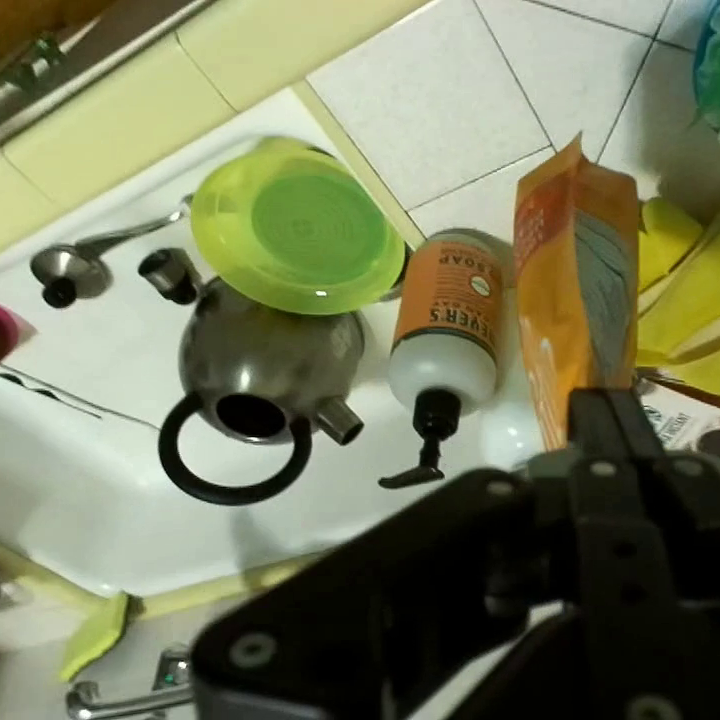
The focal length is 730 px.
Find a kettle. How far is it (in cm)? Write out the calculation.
Location: (267, 363)
Opposite edges: (181, 382), (362, 425)
Size in the image = √((362 - 181)² + (425 - 382)²) = 186 px
Physical size ≈ 18.9 cm
Depth = focal length · physical size / size in the image = 730 · 18.9 / 186 = 74.2 cm
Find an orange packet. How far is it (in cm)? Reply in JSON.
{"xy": [578, 198], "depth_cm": 19.4}
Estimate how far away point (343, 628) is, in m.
0.090
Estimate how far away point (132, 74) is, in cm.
42.6
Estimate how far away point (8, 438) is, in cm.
94.0
